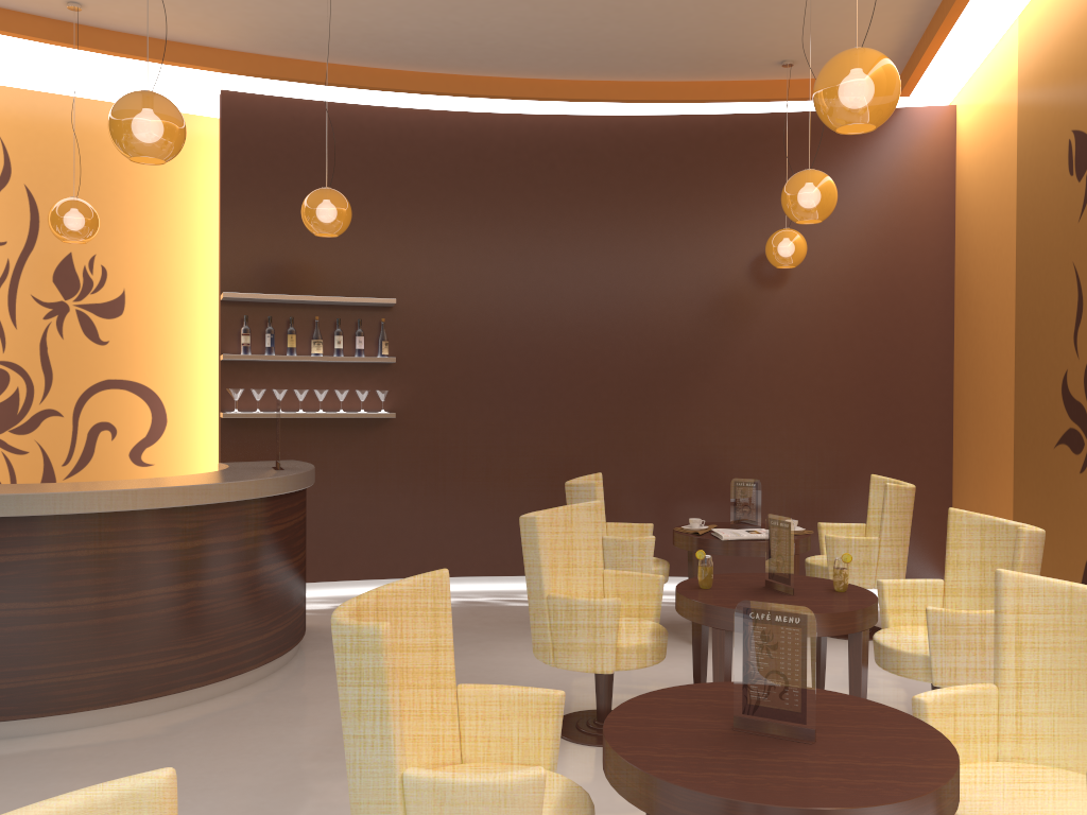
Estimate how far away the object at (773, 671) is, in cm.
239.3
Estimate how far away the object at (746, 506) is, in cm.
611.4
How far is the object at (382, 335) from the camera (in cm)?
724.4
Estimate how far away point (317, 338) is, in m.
7.068
